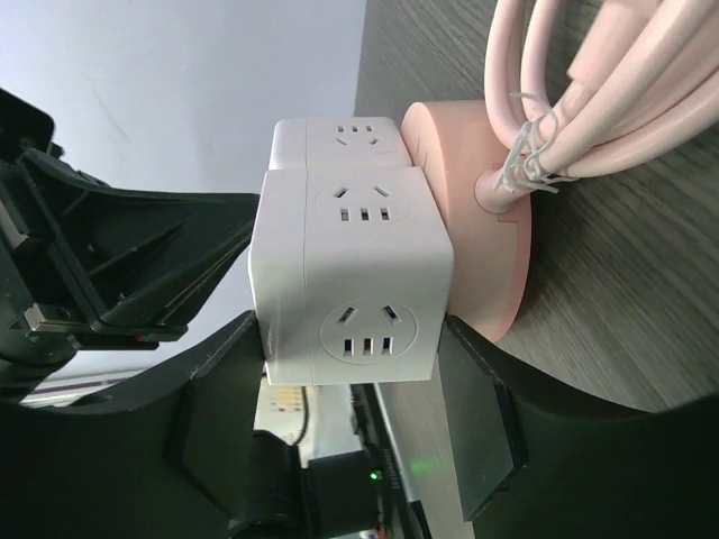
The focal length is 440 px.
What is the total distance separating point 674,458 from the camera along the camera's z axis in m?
0.04

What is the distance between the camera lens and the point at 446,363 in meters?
0.13

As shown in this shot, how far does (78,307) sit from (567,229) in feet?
0.63

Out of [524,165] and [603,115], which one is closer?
[603,115]

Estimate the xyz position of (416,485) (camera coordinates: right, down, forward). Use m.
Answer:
(0.040, 0.158, 0.319)

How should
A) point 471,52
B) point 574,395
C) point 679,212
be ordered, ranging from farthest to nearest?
point 471,52 → point 679,212 → point 574,395

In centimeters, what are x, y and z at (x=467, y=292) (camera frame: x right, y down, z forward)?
(3.4, 0.8, 14.2)

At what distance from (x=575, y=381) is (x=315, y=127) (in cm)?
14.0

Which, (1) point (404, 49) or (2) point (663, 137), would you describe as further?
(1) point (404, 49)

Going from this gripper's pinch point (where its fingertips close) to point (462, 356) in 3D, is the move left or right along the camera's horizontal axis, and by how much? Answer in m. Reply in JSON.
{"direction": "right", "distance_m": 0.027}

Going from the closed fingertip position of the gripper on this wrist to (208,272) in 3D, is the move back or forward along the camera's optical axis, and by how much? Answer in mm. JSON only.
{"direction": "forward", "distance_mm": 49}

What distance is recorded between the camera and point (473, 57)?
0.18 metres

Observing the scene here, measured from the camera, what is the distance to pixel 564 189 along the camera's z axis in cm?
13.8

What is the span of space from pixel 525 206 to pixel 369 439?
1.025ft

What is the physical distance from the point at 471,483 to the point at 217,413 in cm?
5.8

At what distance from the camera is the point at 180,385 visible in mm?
81

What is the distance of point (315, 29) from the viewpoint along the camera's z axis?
0.39 meters

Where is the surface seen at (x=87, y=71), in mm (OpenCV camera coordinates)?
(-234, -169, 372)

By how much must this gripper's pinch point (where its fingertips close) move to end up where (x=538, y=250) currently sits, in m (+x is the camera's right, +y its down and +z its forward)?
(0.065, -0.024, 0.005)

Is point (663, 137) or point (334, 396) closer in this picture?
point (663, 137)

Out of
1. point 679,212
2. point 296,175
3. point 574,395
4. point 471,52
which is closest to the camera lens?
point 574,395

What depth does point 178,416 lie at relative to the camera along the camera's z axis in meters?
0.07

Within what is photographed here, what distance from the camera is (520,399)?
0.07m

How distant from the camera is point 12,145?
0.23 m

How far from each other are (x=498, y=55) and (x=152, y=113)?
0.37 m

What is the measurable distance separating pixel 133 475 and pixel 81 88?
42.7 cm

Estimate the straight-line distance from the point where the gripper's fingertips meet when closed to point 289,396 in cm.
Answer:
61.6
